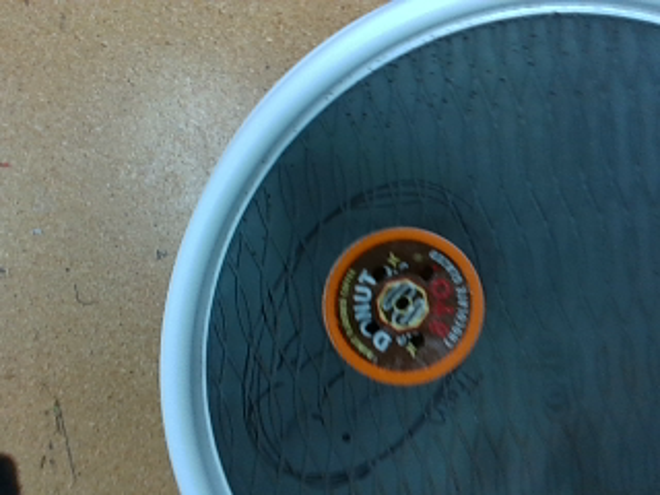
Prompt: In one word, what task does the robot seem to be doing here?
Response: Grasping

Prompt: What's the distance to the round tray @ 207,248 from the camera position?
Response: 9.2 in

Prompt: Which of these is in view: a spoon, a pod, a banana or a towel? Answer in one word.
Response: Pod

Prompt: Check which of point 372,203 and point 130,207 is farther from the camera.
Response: point 130,207

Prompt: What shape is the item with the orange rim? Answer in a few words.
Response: Round, like a disc

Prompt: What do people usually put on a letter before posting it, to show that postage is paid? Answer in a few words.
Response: A postage stamp

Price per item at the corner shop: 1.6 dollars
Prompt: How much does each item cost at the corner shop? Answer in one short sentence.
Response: Each item costs 1.6 dollars.

